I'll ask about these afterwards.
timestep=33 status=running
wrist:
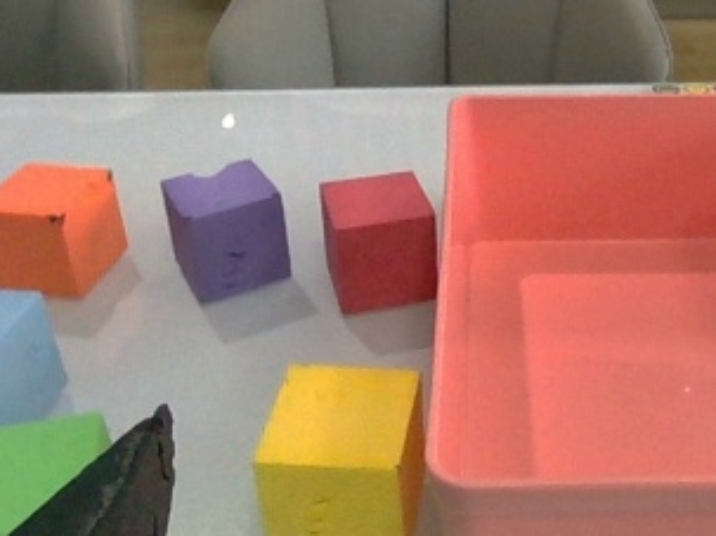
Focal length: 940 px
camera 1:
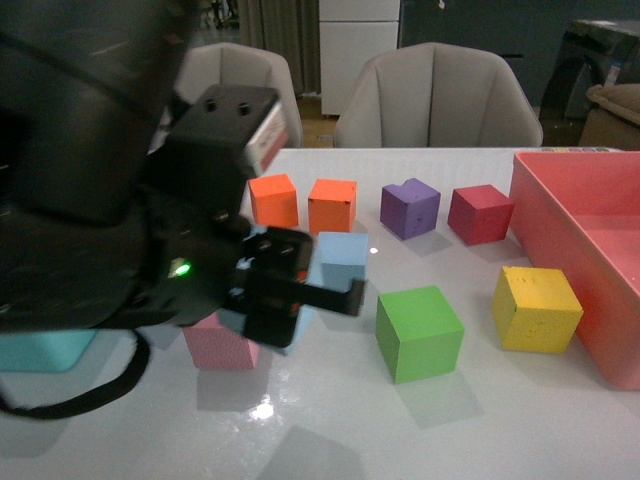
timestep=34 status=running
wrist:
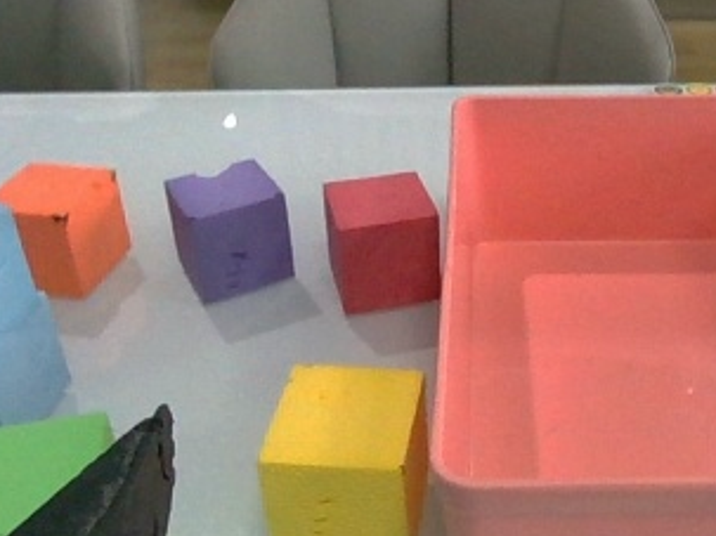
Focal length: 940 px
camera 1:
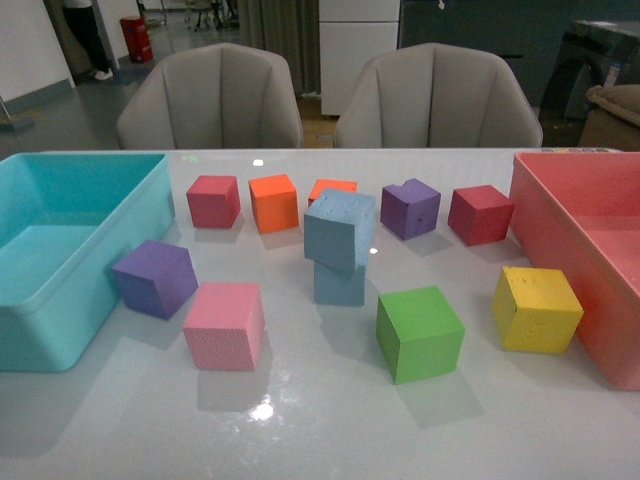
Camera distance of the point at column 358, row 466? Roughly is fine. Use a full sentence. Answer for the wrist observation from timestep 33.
The depth of the point at column 358, row 466 is 38 centimetres.
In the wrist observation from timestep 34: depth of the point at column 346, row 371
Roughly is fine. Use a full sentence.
The estimated depth of the point at column 346, row 371 from the camera is 43 centimetres.
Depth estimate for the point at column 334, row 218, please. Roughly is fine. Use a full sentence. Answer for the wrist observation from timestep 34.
The distance between the lens and the point at column 334, row 218 is 55 centimetres.
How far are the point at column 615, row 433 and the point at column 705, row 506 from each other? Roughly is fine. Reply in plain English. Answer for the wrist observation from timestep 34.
Straight-line distance, the point at column 615, row 433 to the point at column 705, row 506: 17 centimetres.
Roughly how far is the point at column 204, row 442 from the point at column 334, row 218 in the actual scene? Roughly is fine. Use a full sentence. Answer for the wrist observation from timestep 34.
Measured in 3D, the distance from the point at column 204, row 442 to the point at column 334, row 218 is 15 centimetres.
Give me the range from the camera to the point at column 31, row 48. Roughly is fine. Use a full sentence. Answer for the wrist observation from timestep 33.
The estimated depth of the point at column 31, row 48 from the camera is 106 centimetres.
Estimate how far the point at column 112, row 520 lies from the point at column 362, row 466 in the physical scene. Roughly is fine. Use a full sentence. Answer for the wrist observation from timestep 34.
The Euclidean distance from the point at column 362, row 466 to the point at column 112, row 520 measures 30 centimetres.
